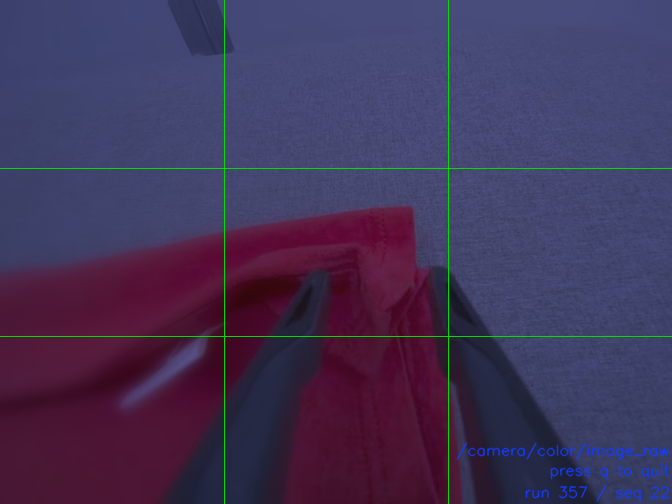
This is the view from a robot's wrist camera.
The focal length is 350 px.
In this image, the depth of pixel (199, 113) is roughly 25 centimeters.
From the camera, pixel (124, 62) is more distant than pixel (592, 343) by 47 centimeters.
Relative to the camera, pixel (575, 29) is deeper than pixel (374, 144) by 8 centimeters.
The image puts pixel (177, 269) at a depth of 14 centimeters.
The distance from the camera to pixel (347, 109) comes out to 23 centimeters.
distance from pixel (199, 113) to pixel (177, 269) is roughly 15 centimeters
